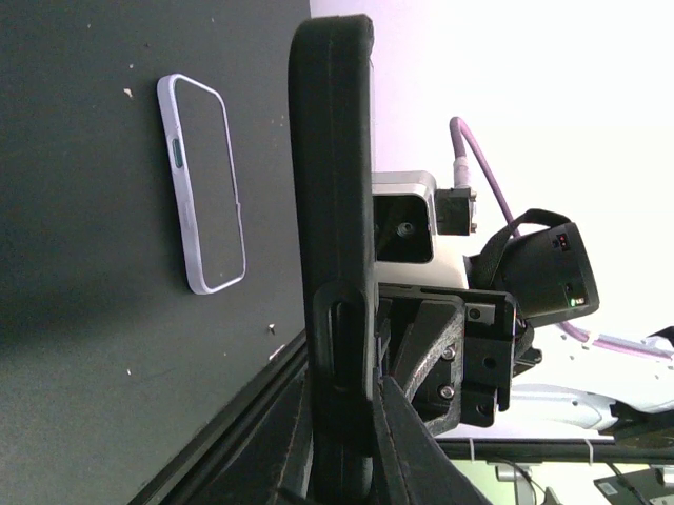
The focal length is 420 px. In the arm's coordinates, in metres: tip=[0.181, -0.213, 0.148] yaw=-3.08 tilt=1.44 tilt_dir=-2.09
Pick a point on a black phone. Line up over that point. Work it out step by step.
Black phone: at (177, 153)
Spot straight below the gripper: left of the image
Offset right in the image ≈ 0.072 m
Offset up in the image ≈ 0.174 m
Image right, in the arm's axes = (cos(yaw), sin(yaw)) = (cos(-3.08), sin(-3.08)) = (-0.998, -0.062)
Image up, in the arm's axes = (-sin(yaw), cos(yaw)) = (0.062, -0.998)
Move = offset right × image right + offset up × image up = 0.072 × (-0.998, -0.062) + 0.174 × (0.062, -0.998) = (-0.061, -0.178) m
Target = tip + move = (0.181, -0.213) + (-0.061, -0.178) = (0.120, -0.391) m
Length of the move = √((-0.061)² + (-0.178)²) = 0.188 m
Already lined up (within 0.02 m)? 0.188 ≥ 0.02, so no
